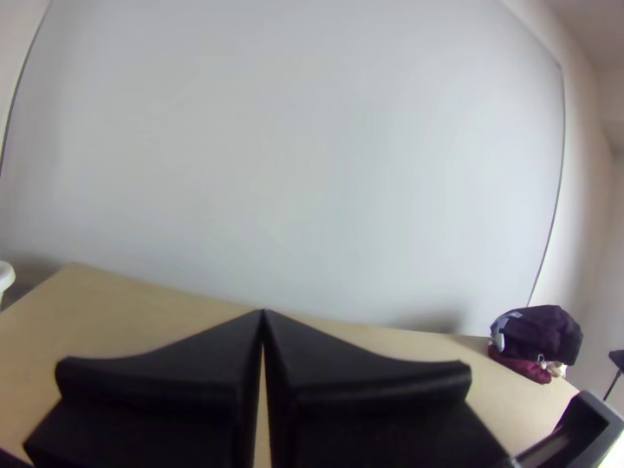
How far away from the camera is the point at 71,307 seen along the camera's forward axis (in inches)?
12.13

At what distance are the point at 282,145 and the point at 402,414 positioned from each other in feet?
2.040

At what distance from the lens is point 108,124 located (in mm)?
500

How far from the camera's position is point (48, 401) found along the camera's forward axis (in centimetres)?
15.5

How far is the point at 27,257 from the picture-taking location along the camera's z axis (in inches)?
19.18

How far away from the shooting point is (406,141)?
2.292ft

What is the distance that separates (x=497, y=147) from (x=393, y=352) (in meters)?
0.714

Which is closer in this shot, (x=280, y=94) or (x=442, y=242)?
(x=280, y=94)

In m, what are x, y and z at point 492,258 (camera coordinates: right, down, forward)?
(0.619, 0.078, 0.880)

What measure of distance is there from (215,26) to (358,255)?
630 mm

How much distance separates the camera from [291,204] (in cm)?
65.1

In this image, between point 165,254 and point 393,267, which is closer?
point 165,254

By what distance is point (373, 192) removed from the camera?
70.1 cm

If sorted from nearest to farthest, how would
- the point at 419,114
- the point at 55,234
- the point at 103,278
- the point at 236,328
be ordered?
the point at 236,328, the point at 103,278, the point at 55,234, the point at 419,114

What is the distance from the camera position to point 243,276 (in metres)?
0.653

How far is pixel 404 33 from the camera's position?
2.084 feet

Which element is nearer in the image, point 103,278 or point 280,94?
point 103,278

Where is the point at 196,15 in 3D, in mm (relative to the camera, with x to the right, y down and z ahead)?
(-231, -493, 496)

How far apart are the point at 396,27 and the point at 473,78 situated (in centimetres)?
29.2

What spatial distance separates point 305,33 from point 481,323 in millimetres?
1061

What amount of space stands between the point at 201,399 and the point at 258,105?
2.068 feet

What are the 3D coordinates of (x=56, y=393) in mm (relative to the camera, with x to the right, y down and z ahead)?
(-229, 152, 170)

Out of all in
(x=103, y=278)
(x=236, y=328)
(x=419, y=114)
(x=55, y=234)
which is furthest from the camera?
(x=419, y=114)
